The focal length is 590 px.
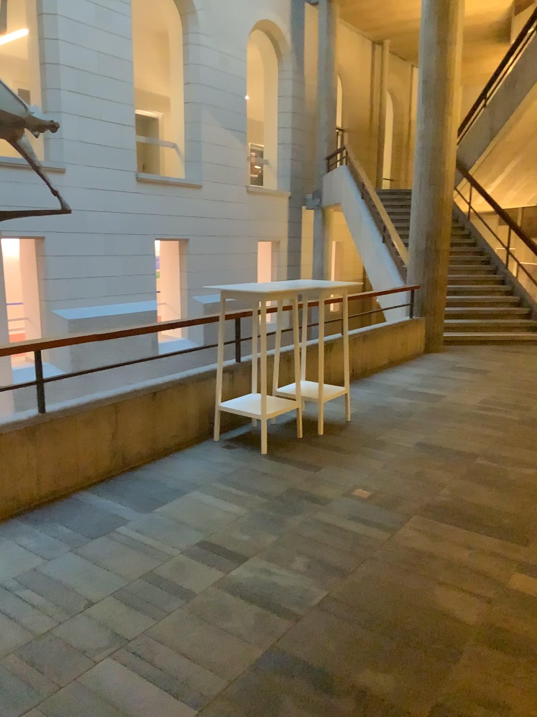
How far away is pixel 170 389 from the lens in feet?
14.2

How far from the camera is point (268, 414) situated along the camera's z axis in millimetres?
4508

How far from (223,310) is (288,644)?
2.63 metres

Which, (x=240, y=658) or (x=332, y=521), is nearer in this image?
(x=240, y=658)

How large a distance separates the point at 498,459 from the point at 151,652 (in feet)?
9.27

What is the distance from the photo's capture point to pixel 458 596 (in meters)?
2.56

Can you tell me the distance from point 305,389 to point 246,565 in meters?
2.23

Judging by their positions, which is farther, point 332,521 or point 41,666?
point 332,521

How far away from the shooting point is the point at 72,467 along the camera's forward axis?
3.64m

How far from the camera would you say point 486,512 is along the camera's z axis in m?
3.35

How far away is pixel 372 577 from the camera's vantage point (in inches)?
106

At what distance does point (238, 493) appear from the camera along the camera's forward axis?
3.61 m

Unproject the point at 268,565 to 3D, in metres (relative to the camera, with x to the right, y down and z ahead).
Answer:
(0.01, 1.01, 2.80)

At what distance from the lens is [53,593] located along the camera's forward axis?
101 inches

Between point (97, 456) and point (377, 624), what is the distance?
2124 mm

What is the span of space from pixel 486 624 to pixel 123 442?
2471 millimetres

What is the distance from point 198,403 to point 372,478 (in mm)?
1464

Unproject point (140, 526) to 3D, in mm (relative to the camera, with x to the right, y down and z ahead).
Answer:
(-679, 935, 3160)

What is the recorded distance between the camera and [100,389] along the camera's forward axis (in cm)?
396

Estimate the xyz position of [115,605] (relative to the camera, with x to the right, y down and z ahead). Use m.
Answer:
(-0.64, 1.06, 2.48)
